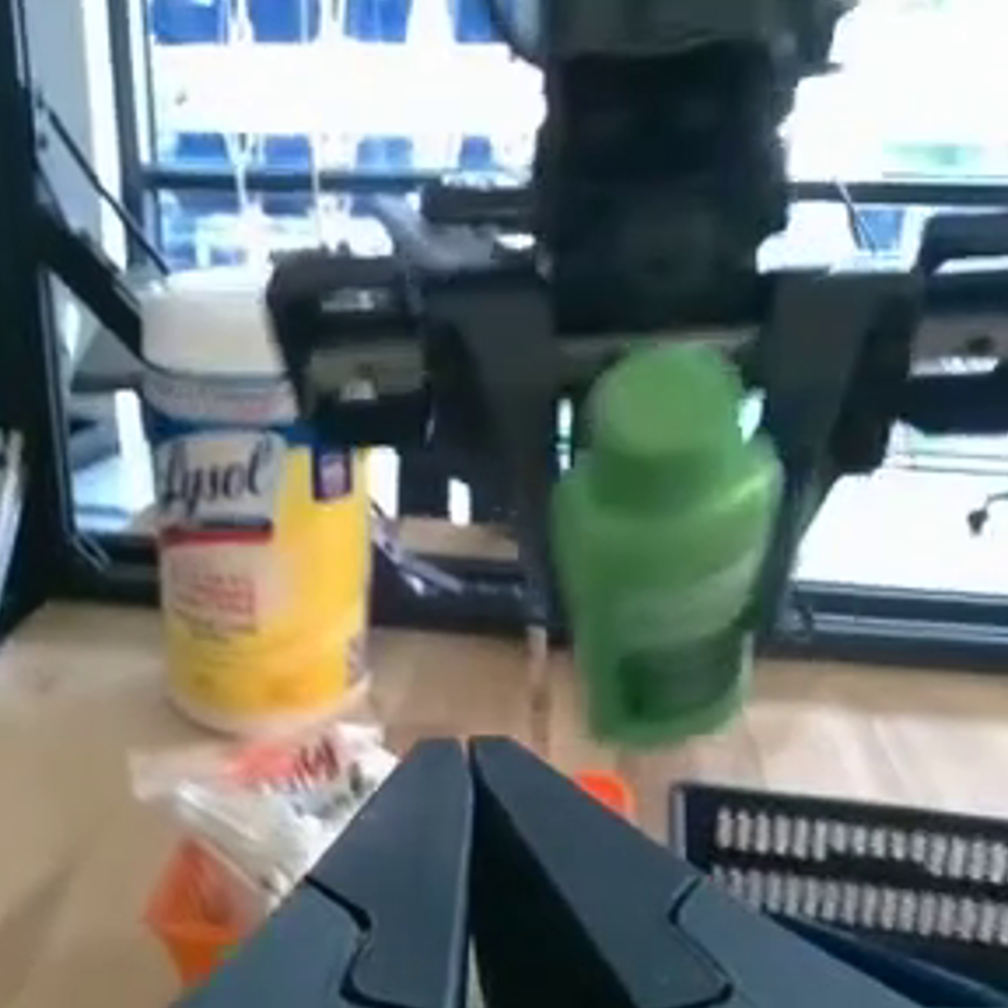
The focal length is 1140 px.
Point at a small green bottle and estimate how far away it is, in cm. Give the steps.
Position in the image: (666, 498)
Opposite edges: (554, 546), (768, 546)
Size in the image = 768 − 554 = 214 px
Real size ≈ 3.6 cm
Depth = focal length × real size ÷ size in the image = 1140 × 3.6 ÷ 214 = 19.2 cm
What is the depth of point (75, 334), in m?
0.674
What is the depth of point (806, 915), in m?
0.432
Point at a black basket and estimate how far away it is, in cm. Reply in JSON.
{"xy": [999, 897], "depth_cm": 41.5}
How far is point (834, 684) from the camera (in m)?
0.621
